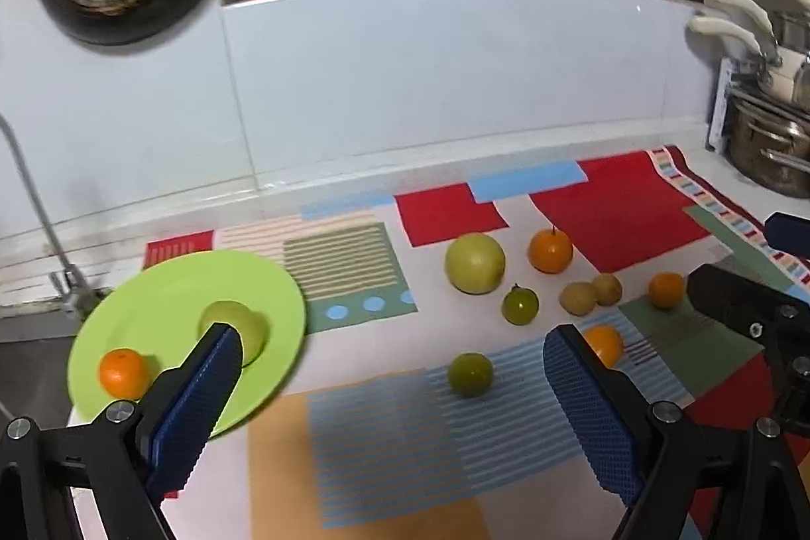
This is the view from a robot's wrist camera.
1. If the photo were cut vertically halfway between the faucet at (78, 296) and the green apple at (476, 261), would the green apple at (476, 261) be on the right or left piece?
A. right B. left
A. right
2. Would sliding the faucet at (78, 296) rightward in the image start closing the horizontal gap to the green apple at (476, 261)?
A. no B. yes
B. yes
